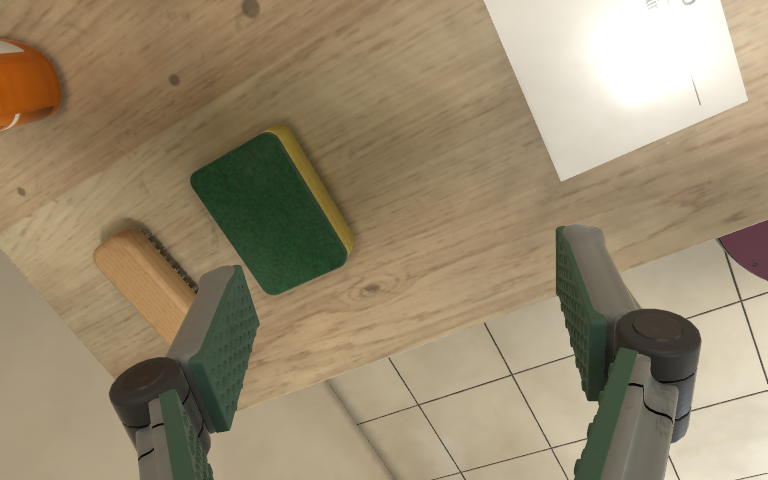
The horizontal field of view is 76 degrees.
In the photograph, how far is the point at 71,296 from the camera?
1.297 feet

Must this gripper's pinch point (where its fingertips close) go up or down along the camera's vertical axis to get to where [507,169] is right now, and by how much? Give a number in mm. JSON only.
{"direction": "up", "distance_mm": 59}

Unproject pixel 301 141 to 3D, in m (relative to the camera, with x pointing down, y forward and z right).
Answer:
(-0.063, 0.317, -0.053)

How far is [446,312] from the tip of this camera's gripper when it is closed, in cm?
20.4

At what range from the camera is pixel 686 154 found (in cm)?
28.9

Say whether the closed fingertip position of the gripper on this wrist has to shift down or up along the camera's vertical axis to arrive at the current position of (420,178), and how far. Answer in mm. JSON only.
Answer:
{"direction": "up", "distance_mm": 55}

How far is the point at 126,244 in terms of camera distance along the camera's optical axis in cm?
32.7

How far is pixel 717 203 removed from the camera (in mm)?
298

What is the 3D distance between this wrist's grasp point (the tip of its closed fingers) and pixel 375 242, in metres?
0.182

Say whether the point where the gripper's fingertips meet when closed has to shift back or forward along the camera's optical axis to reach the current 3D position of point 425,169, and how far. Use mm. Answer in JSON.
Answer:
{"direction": "forward", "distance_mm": 156}

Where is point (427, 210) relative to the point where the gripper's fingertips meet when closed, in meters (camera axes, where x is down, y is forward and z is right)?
(-0.035, 0.167, 0.024)

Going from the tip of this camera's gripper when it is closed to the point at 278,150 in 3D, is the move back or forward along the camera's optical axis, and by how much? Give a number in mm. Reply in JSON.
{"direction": "forward", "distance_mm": 130}

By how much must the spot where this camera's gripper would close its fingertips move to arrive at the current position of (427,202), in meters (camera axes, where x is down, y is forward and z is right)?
(-0.040, 0.165, 0.024)

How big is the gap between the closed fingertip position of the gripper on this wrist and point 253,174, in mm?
170

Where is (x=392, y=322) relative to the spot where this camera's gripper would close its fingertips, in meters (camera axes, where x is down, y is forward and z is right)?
(0.045, 0.207, 0.002)

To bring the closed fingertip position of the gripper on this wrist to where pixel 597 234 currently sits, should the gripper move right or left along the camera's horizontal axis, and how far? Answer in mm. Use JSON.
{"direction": "right", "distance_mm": 57}

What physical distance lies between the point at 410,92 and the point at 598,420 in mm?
242

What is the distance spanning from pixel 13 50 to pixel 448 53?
0.844 feet

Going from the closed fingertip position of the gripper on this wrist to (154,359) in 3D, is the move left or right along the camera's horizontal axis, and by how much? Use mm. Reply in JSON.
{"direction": "left", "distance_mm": 60}

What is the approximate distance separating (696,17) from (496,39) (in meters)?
0.102
